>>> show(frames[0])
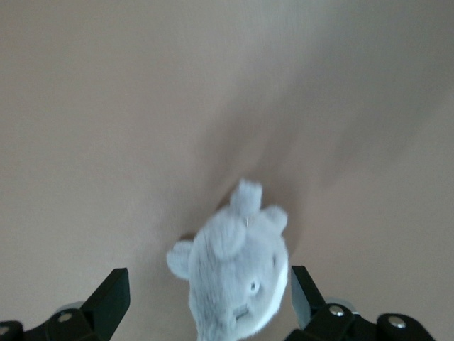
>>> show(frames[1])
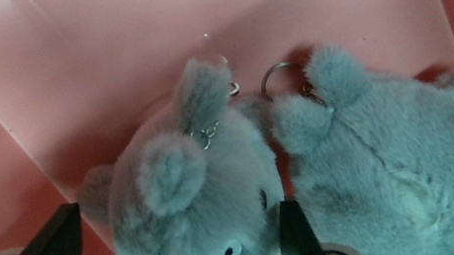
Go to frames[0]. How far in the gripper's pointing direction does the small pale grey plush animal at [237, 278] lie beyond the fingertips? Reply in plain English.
Depth-wise, along the approach, the small pale grey plush animal at [237, 278] lies in front of the fingers by 0.010 metres.
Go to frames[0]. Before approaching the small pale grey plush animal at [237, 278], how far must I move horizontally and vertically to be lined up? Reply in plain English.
Before approaching the small pale grey plush animal at [237, 278], the arm must first move 0.017 metres to the right and 0.009 metres down.
